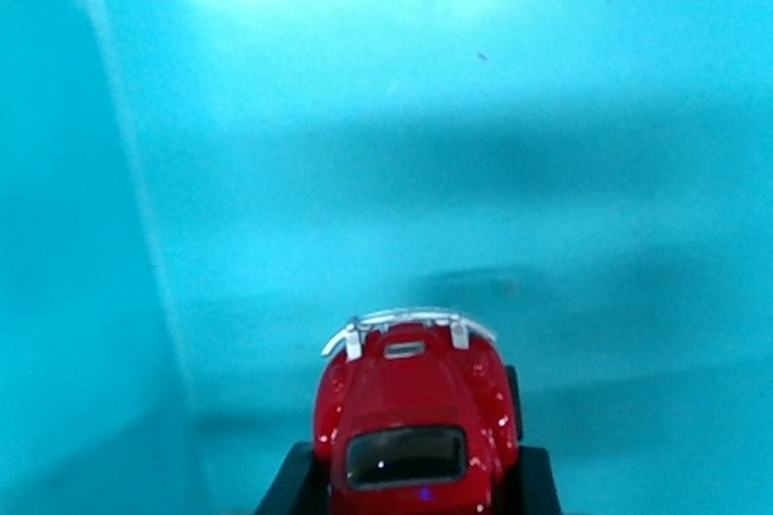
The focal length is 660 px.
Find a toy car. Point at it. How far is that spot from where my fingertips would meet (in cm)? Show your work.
Where the fingertips would meet: at (424, 485), depth ≈ 16.4 cm
Toy car: at (416, 402), depth ≈ 13.8 cm
Ahead = object depth - fingertip depth = 13.8 - 16.4 = -2.6 cm
Right of the fingertips ≈ 0.0 cm
Down from the fingertips ≈ -2.7 cm
Distance = √(ahead² + right² + down²) = √((-2.6)² + 0.0² + (-2.7)²) = 3.7 cm
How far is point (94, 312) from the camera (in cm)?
18.1
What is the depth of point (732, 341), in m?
0.224
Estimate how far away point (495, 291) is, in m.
0.216
